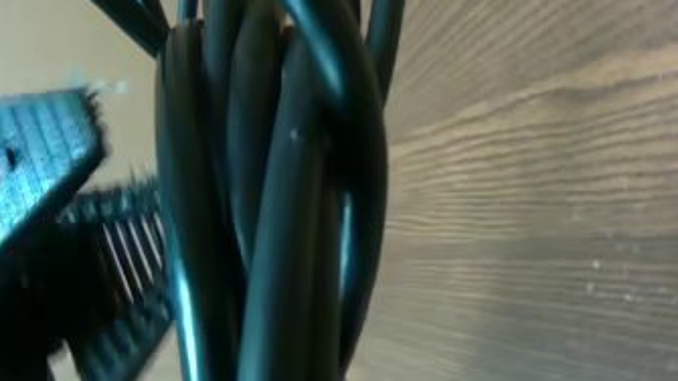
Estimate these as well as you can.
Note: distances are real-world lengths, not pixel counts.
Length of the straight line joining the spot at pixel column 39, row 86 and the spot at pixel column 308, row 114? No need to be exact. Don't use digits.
Ninety-one centimetres.
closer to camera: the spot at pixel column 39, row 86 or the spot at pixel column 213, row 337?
The spot at pixel column 213, row 337.
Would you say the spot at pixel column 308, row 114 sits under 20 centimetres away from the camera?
Yes.
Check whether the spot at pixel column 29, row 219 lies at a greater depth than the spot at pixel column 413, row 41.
No.
